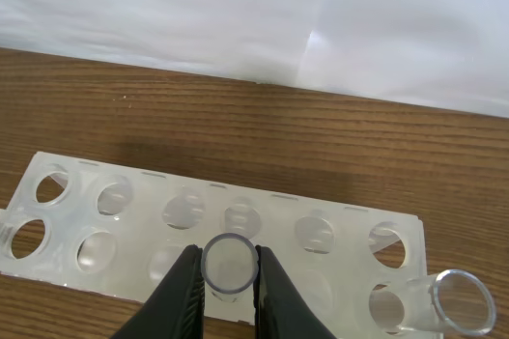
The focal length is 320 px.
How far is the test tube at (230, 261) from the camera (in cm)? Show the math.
Physical size: about 1.6 cm
Endpoints: (209, 285), (249, 242)
Size in pixels = sqrt((249 - 209)^2 + (285 - 242)^2) = 59 px
Depth = focal length * physical size / size in pixels = 320 * 1.6 / 59 = 8.7 cm
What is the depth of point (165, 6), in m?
0.233
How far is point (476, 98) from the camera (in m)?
0.258
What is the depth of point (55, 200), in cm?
14.0
